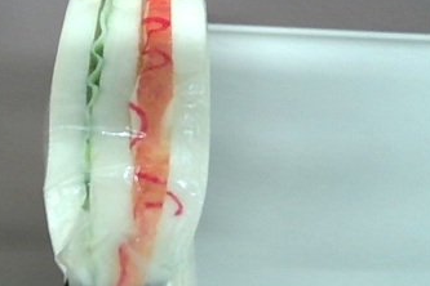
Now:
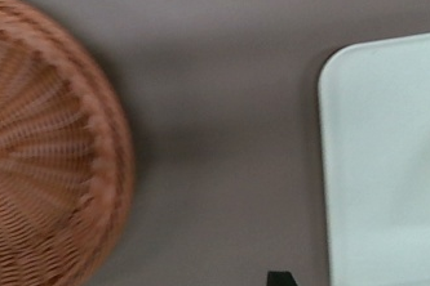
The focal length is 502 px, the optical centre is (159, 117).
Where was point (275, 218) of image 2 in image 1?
[52, 266]
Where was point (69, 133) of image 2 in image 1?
out of view
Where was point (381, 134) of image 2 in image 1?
[219, 170]
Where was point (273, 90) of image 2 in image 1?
hidden
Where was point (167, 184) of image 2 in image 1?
out of view
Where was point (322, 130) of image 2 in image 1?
hidden
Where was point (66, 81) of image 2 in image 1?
out of view
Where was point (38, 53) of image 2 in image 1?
out of view
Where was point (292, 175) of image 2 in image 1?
hidden
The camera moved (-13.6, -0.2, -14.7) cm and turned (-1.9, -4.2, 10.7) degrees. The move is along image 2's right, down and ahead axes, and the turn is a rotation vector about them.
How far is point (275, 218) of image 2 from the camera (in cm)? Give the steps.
In image 1: (52, 266)
Lens distortion: small
Without the rotation = (52, 266) rotated by (1.9, 4.2, -10.7) degrees = (118, 260)
Disparity in x = 118 - 275 = -157 px
Pixels from centre = 118 - 159 = -41 px
Depth = (focal length × move right - pixels from centre × move ahead) / disparity = (502 × (-13.6) - (-41) × (-14.7)) / (-157) = (-6827.2 - 602.7) / (-157) = -7429.9 / (-157) = 47.3 cm
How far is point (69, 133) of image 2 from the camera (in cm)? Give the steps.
In image 1: out of view, so can't triangulate
Estimated depth ≈ 43.7 cm
